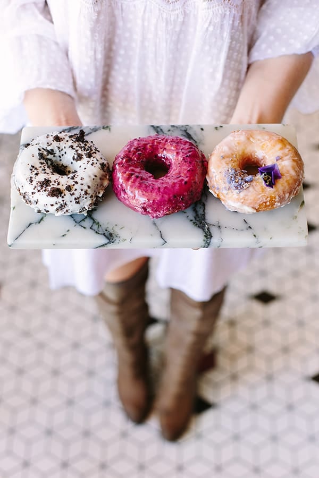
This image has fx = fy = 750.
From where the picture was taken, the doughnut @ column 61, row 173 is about 78 cm away.
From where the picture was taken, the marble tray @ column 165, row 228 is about 75 cm away.
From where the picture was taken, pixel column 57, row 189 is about 73 cm away.
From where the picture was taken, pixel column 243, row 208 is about 74 cm away.
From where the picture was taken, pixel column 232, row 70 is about 85 cm away.
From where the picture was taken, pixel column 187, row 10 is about 79 cm away.
